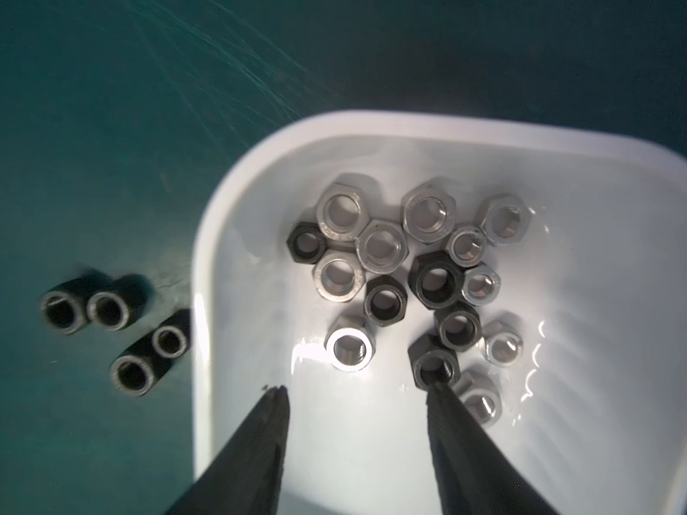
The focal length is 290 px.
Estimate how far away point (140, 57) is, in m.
0.135
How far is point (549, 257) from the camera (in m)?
0.144
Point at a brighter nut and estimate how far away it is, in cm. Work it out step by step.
Pixel: (341, 208)
Edges: (315, 206), (370, 219)
Span in pixels = sqrt((370 - 315)^2 + (219 - 206)^2) = 57 px
True span ≈ 2.5 cm
Distance from the camera = focal length * true span / span in pixels = 290 * 2.5 / 57 = 12.7 cm
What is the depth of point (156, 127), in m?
0.140
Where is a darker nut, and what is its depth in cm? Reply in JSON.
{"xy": [387, 297], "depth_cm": 14.5}
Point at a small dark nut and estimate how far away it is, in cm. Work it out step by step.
Pixel: (306, 240)
Edges: (289, 250), (323, 236)
Span in pixels = sqrt((323 - 289)^2 + (250 - 236)^2) = 37 px
True span ≈ 1.7 cm
Distance from the camera = focal length * true span / span in pixels = 290 * 1.7 / 37 = 13.3 cm
